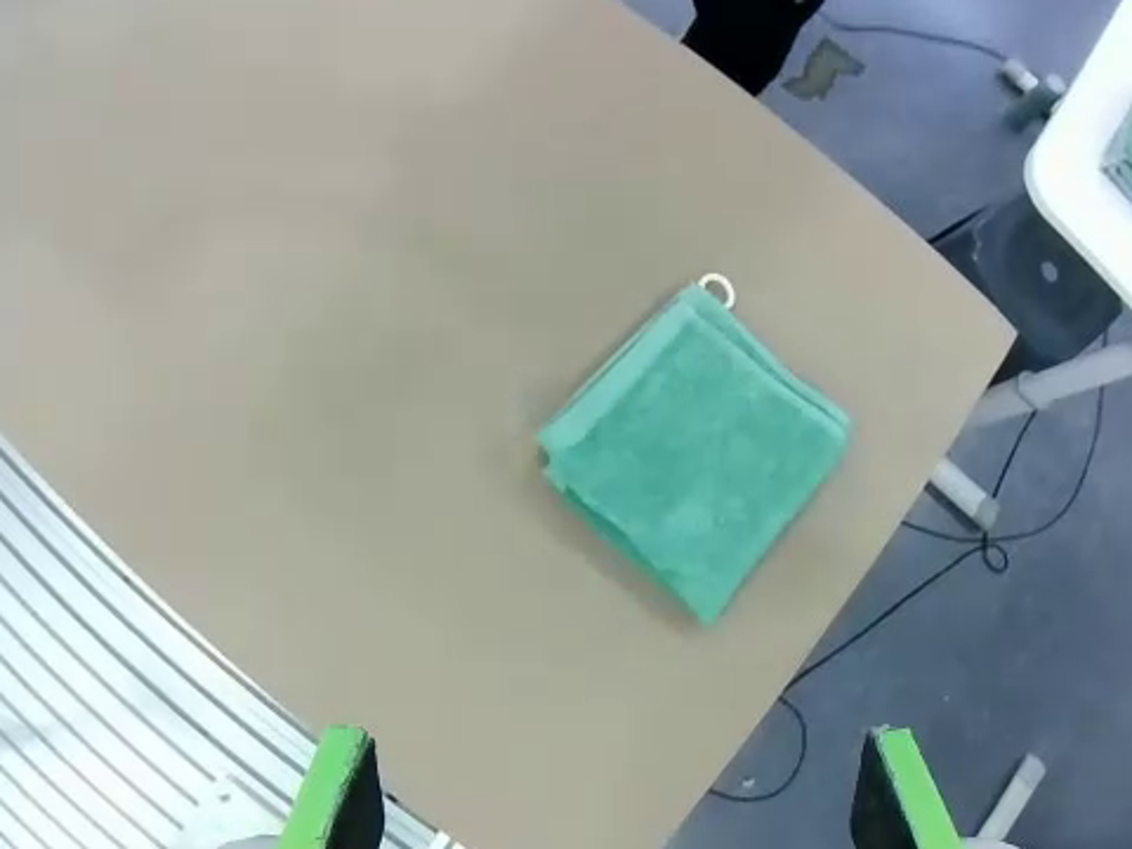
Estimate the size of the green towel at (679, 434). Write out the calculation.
True span ~ 16.8 cm
Opposite edges: (605, 367), (783, 528)
Span in the image = sqrt((783 - 605)**2 + (528 - 367)**2) = 240 px
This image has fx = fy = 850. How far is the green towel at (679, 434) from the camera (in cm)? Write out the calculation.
Depth = focal length * true span / span in the image = 850 * 16.8 / 240 = 59.5 cm
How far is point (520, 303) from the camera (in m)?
0.61
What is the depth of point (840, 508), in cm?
63.3
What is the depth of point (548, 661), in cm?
58.6
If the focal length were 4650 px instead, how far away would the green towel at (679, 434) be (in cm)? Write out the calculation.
Depth = focal length * true span / span in the image = 4650 * 16.8 / 240 = 325.5 cm
